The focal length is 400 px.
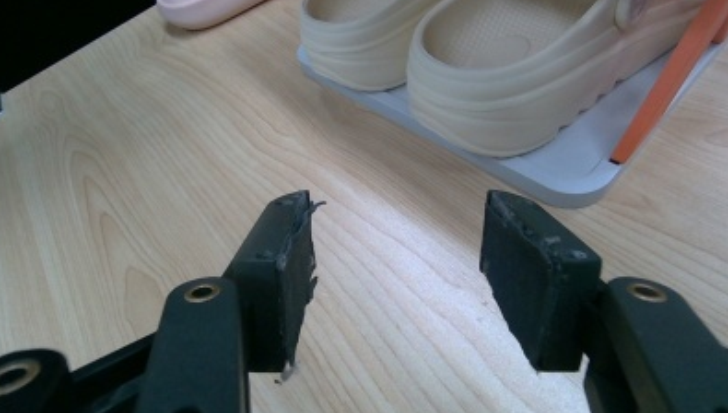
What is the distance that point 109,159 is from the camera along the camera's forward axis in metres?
0.309

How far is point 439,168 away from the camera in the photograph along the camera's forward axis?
23.3 cm

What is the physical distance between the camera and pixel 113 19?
457mm

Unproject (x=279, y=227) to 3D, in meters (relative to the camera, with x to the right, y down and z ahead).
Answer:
(-0.018, 0.004, 0.084)

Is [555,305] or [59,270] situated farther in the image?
[59,270]

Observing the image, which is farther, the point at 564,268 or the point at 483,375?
the point at 483,375

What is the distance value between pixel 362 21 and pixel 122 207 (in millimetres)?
203

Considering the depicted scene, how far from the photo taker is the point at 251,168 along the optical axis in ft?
0.877

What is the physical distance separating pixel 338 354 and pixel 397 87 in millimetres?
171

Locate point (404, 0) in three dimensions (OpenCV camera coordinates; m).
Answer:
(0.023, -0.118, 0.228)

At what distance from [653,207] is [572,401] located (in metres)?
0.102

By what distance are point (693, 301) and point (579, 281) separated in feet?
0.455

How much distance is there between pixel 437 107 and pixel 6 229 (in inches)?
12.50

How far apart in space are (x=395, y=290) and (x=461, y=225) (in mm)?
48

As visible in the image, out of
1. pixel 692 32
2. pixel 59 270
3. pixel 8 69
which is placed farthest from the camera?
pixel 8 69

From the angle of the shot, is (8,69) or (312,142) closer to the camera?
(312,142)

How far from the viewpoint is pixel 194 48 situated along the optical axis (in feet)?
1.228

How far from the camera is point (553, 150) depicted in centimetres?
20.8

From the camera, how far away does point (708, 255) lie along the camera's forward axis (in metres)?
0.173

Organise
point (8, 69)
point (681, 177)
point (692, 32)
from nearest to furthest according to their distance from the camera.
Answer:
point (692, 32), point (681, 177), point (8, 69)

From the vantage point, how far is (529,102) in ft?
0.598

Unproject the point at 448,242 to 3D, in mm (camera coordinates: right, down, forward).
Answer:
(43, 18, 205)

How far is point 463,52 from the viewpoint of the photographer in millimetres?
216
